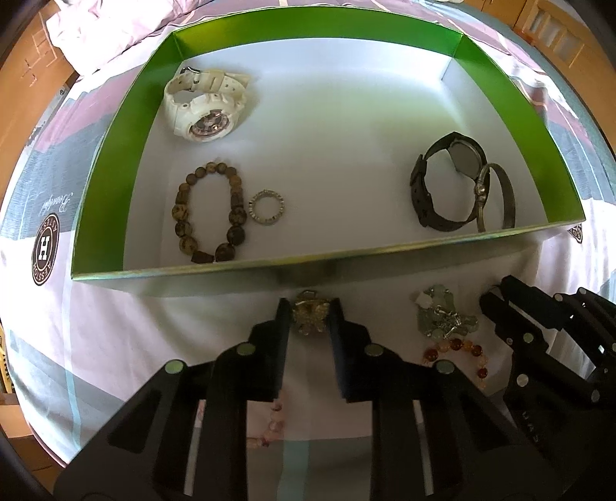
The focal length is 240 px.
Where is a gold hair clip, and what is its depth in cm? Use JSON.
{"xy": [310, 317], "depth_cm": 11.9}
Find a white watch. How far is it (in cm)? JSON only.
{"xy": [203, 108], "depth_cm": 11.9}
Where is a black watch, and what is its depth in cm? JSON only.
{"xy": [446, 185], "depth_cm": 14.9}
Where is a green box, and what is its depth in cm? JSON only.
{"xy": [115, 162], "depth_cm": 8.7}
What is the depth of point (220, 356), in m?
0.072
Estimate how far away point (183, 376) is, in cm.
6.2
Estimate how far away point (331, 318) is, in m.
0.105
